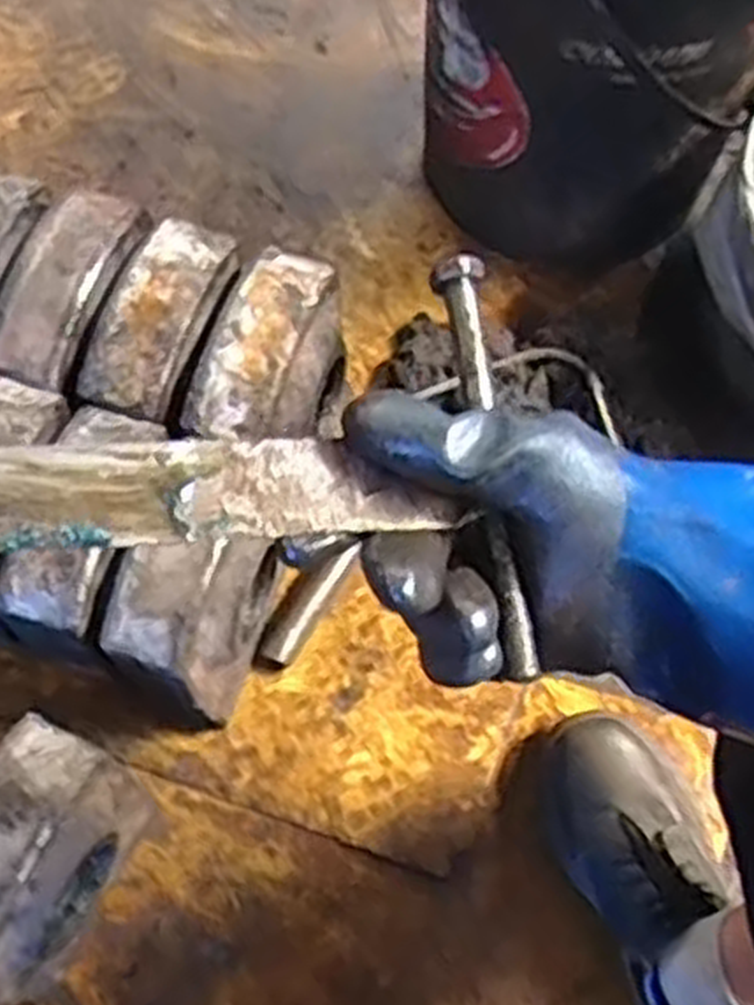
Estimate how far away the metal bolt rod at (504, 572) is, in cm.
40.2
